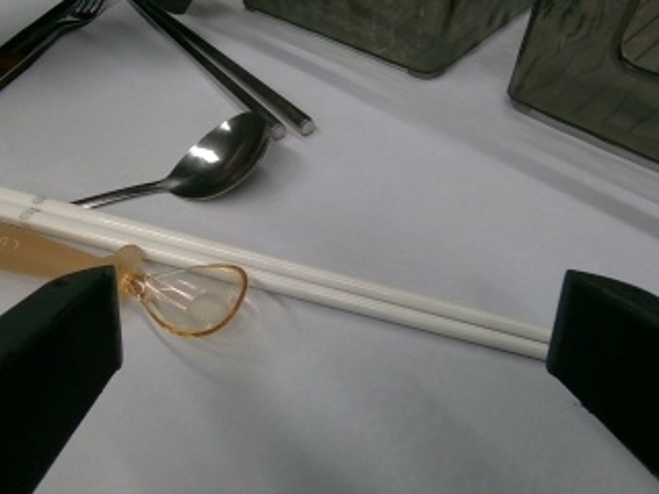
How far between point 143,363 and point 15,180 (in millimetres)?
127

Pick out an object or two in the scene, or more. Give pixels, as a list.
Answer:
- amber see-through spoon (192, 295)

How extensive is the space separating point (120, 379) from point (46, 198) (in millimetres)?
91

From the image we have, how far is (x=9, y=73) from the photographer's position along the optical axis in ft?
0.825

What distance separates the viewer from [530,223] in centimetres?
16.5

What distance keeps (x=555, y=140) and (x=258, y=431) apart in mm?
160

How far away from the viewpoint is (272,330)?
145 millimetres

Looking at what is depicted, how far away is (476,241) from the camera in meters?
0.161

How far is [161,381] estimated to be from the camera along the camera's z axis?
136 millimetres

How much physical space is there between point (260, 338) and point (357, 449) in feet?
0.146

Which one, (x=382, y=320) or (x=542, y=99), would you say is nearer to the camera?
(x=382, y=320)

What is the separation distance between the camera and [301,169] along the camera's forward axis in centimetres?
18.9

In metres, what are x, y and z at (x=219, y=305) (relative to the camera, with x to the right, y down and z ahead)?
(-0.038, 0.020, 0.150)

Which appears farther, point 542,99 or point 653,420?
point 542,99

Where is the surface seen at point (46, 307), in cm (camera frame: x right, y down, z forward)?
(-4.4, 0.9, 6.5)

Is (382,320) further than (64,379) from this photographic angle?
Yes

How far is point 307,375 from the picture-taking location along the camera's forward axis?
13.5cm

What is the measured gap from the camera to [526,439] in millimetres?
121
